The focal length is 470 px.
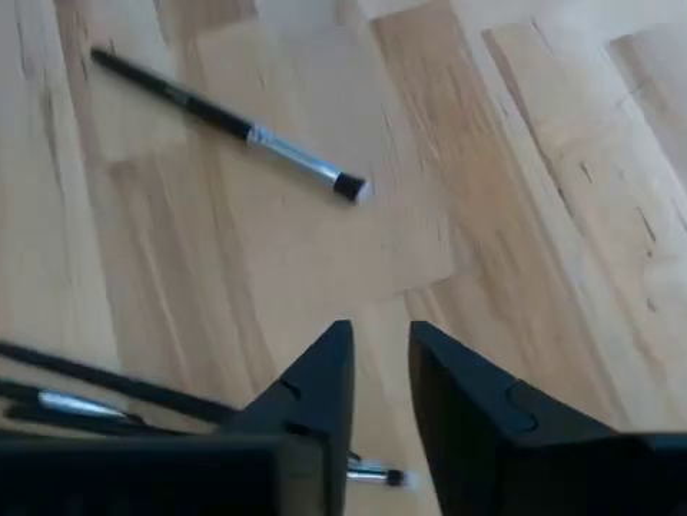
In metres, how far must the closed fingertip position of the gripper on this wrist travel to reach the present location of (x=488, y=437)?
0.05

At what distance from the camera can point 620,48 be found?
0.19m

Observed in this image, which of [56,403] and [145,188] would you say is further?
[145,188]

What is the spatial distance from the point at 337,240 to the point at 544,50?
4.74 inches

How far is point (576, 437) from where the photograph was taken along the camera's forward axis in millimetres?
58

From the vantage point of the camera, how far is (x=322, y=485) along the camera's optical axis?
0.06 metres

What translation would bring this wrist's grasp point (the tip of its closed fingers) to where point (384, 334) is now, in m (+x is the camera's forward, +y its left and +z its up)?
(0.056, -0.004, -0.009)

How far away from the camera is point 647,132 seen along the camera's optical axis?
18.3 centimetres

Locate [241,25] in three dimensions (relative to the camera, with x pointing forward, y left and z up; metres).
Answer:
(0.204, 0.045, 0.103)

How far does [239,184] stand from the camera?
18.4 centimetres

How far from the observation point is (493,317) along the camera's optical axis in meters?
0.17

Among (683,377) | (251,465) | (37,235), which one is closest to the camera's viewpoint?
(251,465)

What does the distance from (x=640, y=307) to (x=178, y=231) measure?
17.3 cm

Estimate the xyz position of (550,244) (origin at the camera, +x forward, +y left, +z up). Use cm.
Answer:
(17.2, -7.7, 0.5)

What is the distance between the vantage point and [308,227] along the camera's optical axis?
6.99 inches

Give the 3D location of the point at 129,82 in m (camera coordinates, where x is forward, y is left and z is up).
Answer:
(0.198, 0.092, 0.075)

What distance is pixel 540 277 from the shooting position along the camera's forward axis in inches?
6.66

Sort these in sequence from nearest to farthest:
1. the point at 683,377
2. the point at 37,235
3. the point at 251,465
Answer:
the point at 251,465 < the point at 683,377 < the point at 37,235

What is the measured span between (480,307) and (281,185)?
88 mm

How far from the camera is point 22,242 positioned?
0.592 ft

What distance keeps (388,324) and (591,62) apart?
140mm

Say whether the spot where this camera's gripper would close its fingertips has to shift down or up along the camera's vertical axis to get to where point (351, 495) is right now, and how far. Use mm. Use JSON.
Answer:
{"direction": "down", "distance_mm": 59}

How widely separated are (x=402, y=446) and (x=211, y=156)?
13.1cm

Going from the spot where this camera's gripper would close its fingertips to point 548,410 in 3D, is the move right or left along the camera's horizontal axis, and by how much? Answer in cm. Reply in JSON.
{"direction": "right", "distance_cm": 1.9}

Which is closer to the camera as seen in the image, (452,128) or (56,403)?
(56,403)

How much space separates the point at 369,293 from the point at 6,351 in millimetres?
135

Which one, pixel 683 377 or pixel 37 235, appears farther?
pixel 37 235
